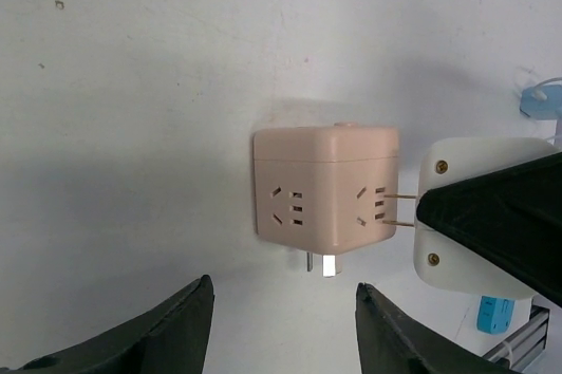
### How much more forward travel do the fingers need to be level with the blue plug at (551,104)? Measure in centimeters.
About 31.0 cm

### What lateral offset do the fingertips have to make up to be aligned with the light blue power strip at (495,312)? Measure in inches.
Right: 8.8 in

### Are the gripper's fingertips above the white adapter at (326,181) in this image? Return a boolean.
False

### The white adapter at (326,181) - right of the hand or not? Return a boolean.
True

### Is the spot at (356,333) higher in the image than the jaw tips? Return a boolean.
False

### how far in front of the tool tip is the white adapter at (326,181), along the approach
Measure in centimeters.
About 5.3 cm

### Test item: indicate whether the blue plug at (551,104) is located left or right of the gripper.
Right

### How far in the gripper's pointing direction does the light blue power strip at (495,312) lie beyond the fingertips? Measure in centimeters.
About 15.4 cm

